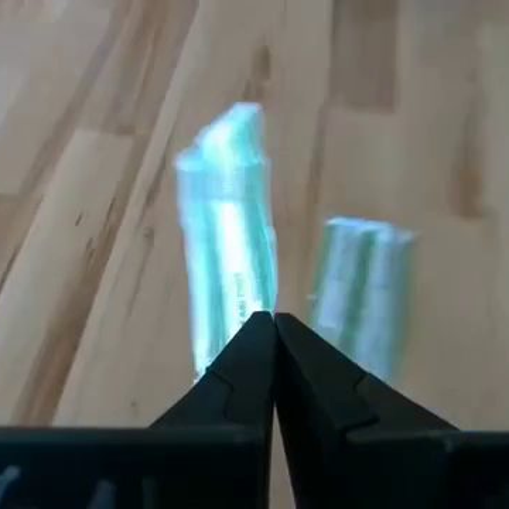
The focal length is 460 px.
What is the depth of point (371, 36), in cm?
29.0
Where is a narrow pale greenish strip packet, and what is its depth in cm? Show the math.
Location: (361, 289)
Opposite edges: (315, 291), (407, 305)
Size in pixels = sqrt((407 - 315)^2 + (305 - 291)^2) = 93 px
Actual size: about 4.2 cm
Distance from the camera = focal length * actual size / size in pixels = 460 * 4.2 / 93 = 20.8 cm
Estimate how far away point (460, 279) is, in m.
0.213
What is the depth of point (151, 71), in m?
0.277
